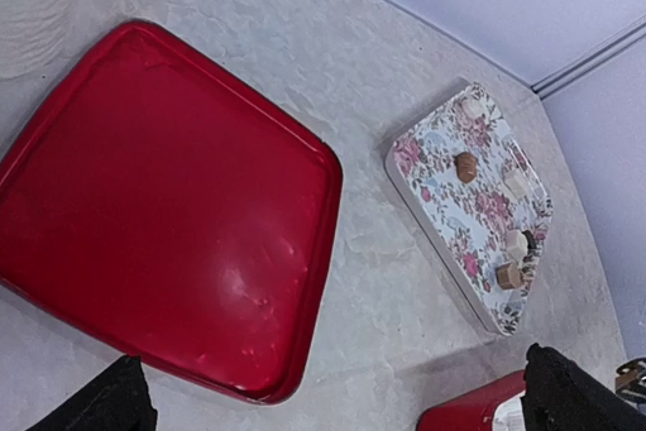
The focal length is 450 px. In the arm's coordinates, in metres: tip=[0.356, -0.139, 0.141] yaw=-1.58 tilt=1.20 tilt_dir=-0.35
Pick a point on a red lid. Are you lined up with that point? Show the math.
Red lid: pixel (153, 211)
Spot straight below the gripper: (152, 399)
Error right in the image ≈ -0.015 m
Error up in the image ≈ 0.097 m
Image right, in the arm's axes = (cos(yaw), sin(yaw)) = (cos(-1.58), sin(-1.58)) = (-0.009, -1.000)
Image up, in the arm's axes = (-sin(yaw), cos(yaw)) = (1.000, -0.009)
Move = error right × image right + error up × image up = -0.015 × (-0.009, -1.000) + 0.097 × (1.000, -0.009) = (0.097, 0.014) m
Target = tip + move = (0.356, -0.139) + (0.097, 0.014) = (0.453, -0.125) m
Distance to move = √(0.097² + 0.014²) = 0.098 m
Lined up (within 0.02 m)? 0.098 ≥ 0.02, so no
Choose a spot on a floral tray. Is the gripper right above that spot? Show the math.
Floral tray: pixel (431, 186)
Spot straight below the gripper: (152, 399)
Error right in the image ≈ 0.226 m
Error up in the image ≈ 0.203 m
Image right, in the arm's axes = (cos(yaw), sin(yaw)) = (cos(-1.58), sin(-1.58)) = (-0.009, -1.000)
Image up, in the arm's axes = (-sin(yaw), cos(yaw)) = (1.000, -0.009)
Move = error right × image right + error up × image up = 0.226 × (-0.009, -1.000) + 0.203 × (1.000, -0.009) = (0.201, -0.228) m
Target = tip + move = (0.356, -0.139) + (0.201, -0.228) = (0.557, -0.367) m
Distance to move = √(0.201² + (-0.228)²) = 0.304 m
Lined up (within 0.02 m)? 0.304 ≥ 0.02, so no
